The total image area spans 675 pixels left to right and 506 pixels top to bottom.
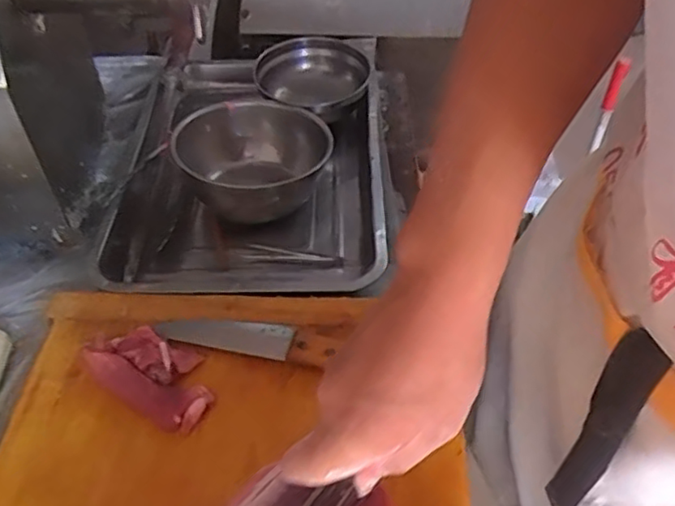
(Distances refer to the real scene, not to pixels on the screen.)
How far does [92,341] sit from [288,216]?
9.61 inches

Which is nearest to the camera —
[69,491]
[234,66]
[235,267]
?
[69,491]

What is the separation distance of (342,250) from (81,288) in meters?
0.258

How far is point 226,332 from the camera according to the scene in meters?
0.535

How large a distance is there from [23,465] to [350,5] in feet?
2.675

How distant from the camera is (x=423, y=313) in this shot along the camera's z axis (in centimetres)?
32.9

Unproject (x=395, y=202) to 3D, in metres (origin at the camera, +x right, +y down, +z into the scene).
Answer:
(0.067, -0.059, 0.714)

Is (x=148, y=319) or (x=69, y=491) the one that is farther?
(x=148, y=319)

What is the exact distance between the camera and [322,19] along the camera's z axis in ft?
3.199

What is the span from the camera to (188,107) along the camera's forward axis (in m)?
0.845

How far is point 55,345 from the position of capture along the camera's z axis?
1.738 ft

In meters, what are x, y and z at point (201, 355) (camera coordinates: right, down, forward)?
(-0.114, 0.086, 0.520)

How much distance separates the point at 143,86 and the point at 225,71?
4.55 inches

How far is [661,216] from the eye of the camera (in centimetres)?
26.5

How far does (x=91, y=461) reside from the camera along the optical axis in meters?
0.466

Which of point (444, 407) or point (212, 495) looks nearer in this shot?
point (444, 407)

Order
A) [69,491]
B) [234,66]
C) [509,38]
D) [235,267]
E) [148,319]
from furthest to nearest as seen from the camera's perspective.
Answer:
1. [234,66]
2. [235,267]
3. [148,319]
4. [69,491]
5. [509,38]

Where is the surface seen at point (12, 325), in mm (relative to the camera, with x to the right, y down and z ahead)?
(-304, 68, 577)

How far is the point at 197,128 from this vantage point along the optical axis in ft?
2.318

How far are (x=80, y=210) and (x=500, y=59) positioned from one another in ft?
1.715

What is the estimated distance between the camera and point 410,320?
33.2cm

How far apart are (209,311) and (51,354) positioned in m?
0.136

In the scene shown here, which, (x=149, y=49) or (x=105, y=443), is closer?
(x=105, y=443)
